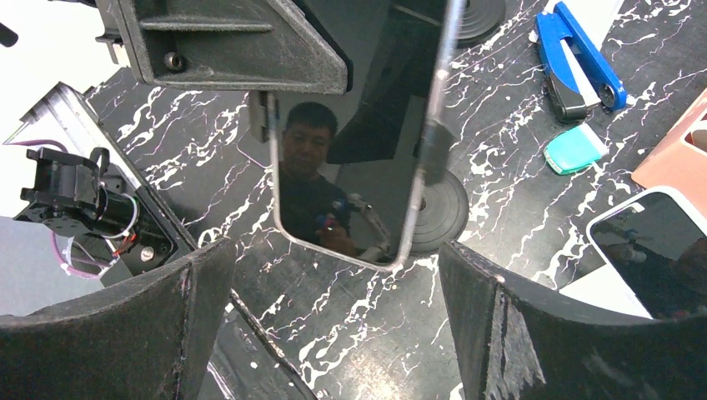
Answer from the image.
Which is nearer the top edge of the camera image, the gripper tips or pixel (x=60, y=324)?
the gripper tips
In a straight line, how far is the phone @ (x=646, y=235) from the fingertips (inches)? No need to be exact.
approx. 11 in
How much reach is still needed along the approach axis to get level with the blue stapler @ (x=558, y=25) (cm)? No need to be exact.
approx. 36 cm
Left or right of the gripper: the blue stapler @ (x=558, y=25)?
right
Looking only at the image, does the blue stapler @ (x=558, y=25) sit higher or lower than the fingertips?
higher
